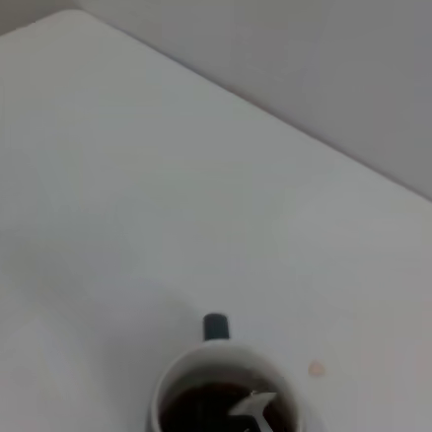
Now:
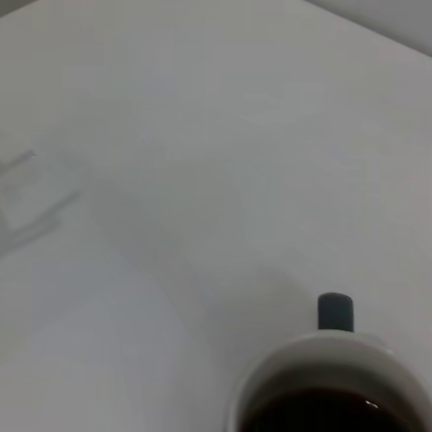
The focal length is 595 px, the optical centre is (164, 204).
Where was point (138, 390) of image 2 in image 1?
[61, 397]
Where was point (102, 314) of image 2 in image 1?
[27, 336]
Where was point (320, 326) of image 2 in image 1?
[206, 338]
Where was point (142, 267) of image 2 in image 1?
[61, 296]
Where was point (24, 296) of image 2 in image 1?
out of view
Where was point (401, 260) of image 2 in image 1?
[265, 284]
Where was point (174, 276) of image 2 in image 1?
[88, 302]
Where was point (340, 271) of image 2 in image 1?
[220, 294]
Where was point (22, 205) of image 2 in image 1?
out of view
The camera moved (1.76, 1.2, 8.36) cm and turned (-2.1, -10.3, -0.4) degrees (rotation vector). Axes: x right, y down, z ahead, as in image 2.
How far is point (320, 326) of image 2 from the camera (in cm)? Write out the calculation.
In image 1: (206, 338)
Lens distortion: small
Without the rotation = (206, 338) rotated by (2.1, 10.3, 0.4) degrees = (314, 319)
Parallax in y = 319 - 326 = -7 px, too small to triangulate
Estimated depth ≈ 32.7 cm
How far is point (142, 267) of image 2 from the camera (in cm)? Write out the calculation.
In image 1: (61, 296)
Lens distortion: small
Without the rotation = (61, 296) rotated by (2.1, 10.3, 0.4) degrees = (169, 272)
Parallax in x = 169 - 142 = 27 px
Pixels from centre = 169 - 164 = 5 px
Depth = (focal length * move right - pixels from centre * move ahead) / parallax = (595 * 1.76 - 5 * 8.36) / 27 = (1047.2 - 41.8) / 27 = 1005.4 / 27 = 37.2 cm
